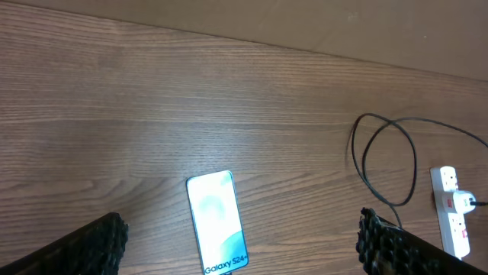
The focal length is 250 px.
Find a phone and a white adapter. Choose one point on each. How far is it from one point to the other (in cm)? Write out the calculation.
Phone: pixel (210, 188), depth: about 40.2 cm
White adapter: pixel (453, 199), depth: about 55.7 cm
Difference across the image: about 53.2 cm
Depth difference = 55.7 - 40.2 = 15.5 cm
Straight-line distance = sqrt(difference across the image^2 + depth difference^2) = sqrt(53.2^2 + 15.5^2) = 55.4 cm
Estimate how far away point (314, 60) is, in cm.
53.5
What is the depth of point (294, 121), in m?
0.492
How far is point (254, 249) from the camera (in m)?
0.422
